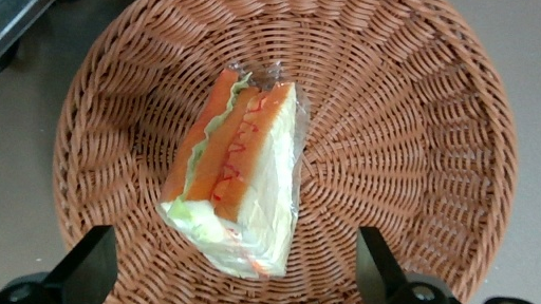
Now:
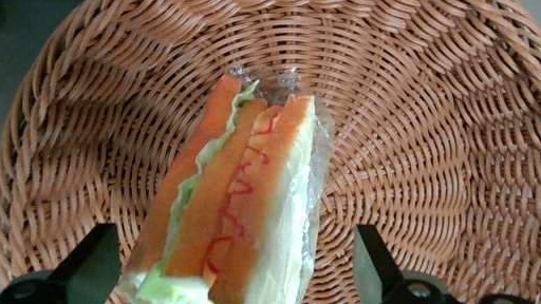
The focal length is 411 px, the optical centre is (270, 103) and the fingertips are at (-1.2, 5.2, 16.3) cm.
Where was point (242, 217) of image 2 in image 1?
[238, 165]
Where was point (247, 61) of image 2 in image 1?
[242, 58]
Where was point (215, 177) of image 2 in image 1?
[218, 142]
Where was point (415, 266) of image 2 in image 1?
[386, 220]
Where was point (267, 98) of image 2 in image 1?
[259, 86]
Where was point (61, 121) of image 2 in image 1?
[102, 109]
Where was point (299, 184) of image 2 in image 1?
[281, 147]
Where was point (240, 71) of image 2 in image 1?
[236, 65]
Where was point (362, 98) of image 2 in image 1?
[335, 84]
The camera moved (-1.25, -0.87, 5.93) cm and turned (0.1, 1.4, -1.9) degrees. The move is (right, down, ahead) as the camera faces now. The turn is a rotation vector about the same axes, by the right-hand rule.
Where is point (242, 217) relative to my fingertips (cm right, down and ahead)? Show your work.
Same point in image 1: (238, 165)
Lens distortion: small
With the camera's turn undone = (238, 165) rotated by (-0.1, -1.4, 1.9) degrees = (226, 165)
Disparity in y = 165 − 217 = -52 px
Pixels from centre = 165 − 103 = 62 px
Depth = (focal length × move down − pixels from centre × move ahead) / disparity = (411 × (-0.87) − 62 × 5.93) / (-52) = (-357.57 − 367.66) / (-52) = -725.23 / (-52) = 13.9 cm
Right of the camera = (x − centre x) × depth / focal length = (242 − 270) × 13.9 / 411 = -0.9 cm
Down from the camera = (y − centre y) × depth / focal length = (217 − 103) × 13.9 / 411 = 3.9 cm
Offset = (right, down, depth) − fingertips = (-0.9, 3.9, 13.9) − (-1.2, 5.2, 16.3) = (0.3, -1.3, -2.4) cm
Between the fingers? maybe
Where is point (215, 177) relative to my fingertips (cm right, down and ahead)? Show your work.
Same point in image 1: (218, 142)
Lens distortion: small
With the camera's turn undone = (218, 142) rotated by (-0.1, -1.4, 1.9) degrees = (206, 141)
Disparity in y = 141 − 177 = -36 px
Pixels from centre = 141 − 103 = 38 px
Depth = (focal length × move down − pixels from centre × move ahead) / disparity = (411 × (-0.87) − 38 × 5.93) / (-36) = (-357.57 − 225.34) / (-36) = -582.91 / (-36) = 16.2 cm
Right of the camera = (x − centre x) × depth / focal length = (215 − 270) × 16.2 / 411 = -2.2 cm
Down from the camera = (y − centre y) × depth / focal length = (177 − 103) × 16.2 / 411 = 2.9 cm
Offset = (right, down, depth) − fingertips = (-2.2, 2.9, 16.2) − (-1.2, 5.2, 16.3) = (-1.0, -2.3, -0.1) cm
Between the fingers? no
